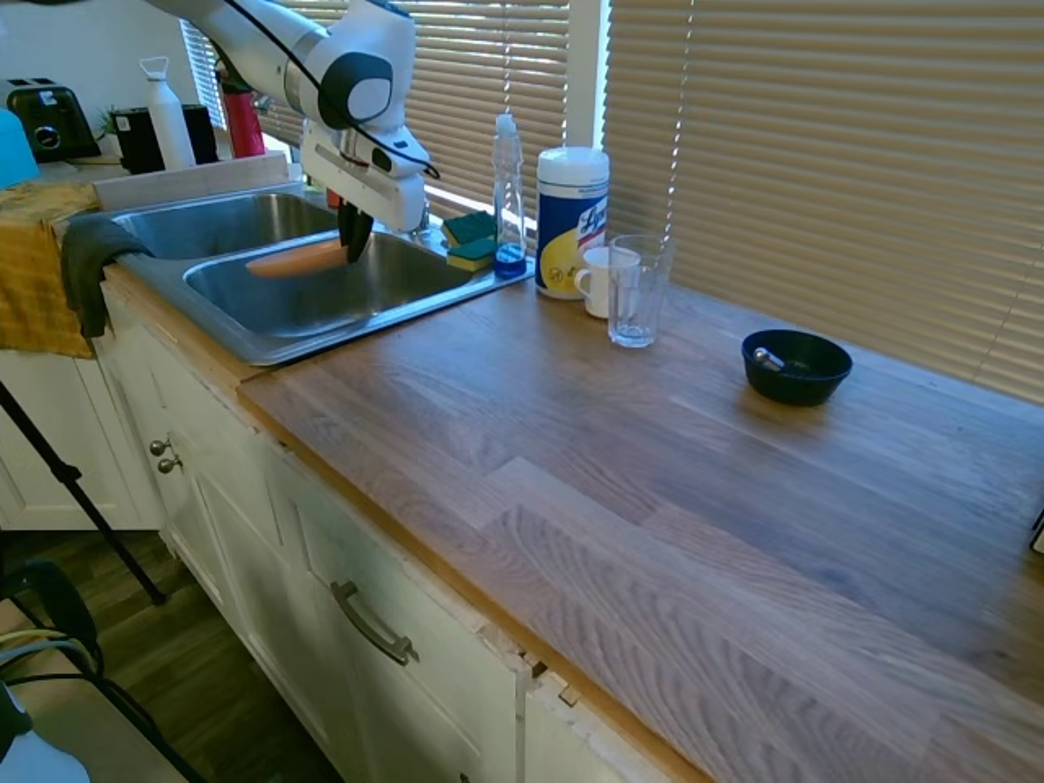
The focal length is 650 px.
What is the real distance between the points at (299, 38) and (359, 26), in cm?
6.7
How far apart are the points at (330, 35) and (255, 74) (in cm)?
9.5
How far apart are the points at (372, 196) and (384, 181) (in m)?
0.033
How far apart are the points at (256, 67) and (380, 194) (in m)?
0.204
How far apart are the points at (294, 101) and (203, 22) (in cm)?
18.9
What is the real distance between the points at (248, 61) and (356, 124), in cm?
12.7
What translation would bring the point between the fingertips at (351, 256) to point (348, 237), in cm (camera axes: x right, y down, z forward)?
0.3, -2.2, -3.1
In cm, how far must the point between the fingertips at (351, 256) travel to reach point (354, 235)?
4.8
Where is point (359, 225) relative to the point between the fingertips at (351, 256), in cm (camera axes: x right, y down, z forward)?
2.6, -3.2, -5.5
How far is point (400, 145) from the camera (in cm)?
81.9
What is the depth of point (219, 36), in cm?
66.2
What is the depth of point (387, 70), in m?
0.726
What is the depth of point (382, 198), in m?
0.855
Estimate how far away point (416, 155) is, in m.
0.828
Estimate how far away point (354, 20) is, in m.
0.709
